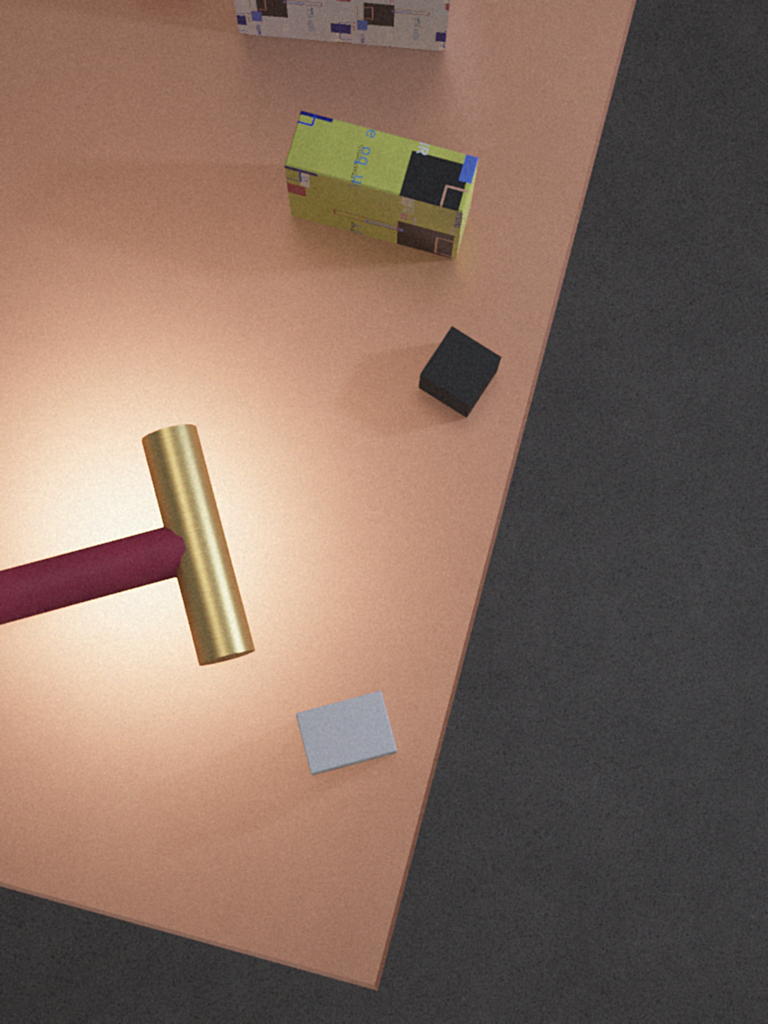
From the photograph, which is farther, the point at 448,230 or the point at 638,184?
the point at 638,184

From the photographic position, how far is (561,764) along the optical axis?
5.530 feet

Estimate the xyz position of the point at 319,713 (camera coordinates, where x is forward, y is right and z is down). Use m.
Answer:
(0.767, -0.029, 0.090)

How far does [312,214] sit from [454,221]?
8.2 centimetres

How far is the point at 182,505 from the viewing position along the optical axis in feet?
2.61

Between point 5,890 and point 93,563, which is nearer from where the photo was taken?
point 93,563

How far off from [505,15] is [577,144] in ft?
0.25

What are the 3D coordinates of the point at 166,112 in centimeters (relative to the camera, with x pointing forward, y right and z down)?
(85.6, -10.8, -19.8)

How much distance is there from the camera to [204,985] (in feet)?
5.41

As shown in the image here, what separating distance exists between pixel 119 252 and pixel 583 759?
0.97 metres

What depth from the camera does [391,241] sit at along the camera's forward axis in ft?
2.77

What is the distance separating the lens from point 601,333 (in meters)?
1.76

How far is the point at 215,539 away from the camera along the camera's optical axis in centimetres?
79.8

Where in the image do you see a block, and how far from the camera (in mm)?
(346,733), 766 mm

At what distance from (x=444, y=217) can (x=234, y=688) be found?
0.24 m

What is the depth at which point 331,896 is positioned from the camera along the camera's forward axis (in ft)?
2.60

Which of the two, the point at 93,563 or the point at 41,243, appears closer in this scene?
the point at 93,563

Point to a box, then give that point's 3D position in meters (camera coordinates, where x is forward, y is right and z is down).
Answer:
(379, 184), at (0.777, -0.002, -0.147)

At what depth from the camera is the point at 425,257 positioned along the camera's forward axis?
2.771 feet
